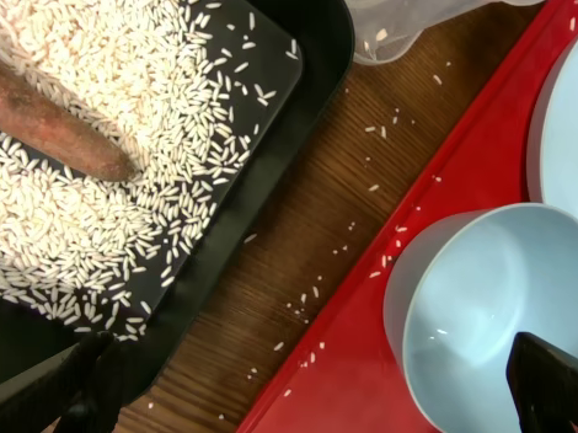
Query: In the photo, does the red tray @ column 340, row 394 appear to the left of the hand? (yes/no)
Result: No.
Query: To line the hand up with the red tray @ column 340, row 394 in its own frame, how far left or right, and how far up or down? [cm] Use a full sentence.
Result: Aligning the claw with the red tray @ column 340, row 394 in the end effector's frame takes 1.3 cm to the right and 11.5 cm down.
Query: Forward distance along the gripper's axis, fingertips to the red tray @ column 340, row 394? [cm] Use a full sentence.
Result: The fingertips would draw level with the red tray @ column 340, row 394 after a forward move of 8.3 cm.
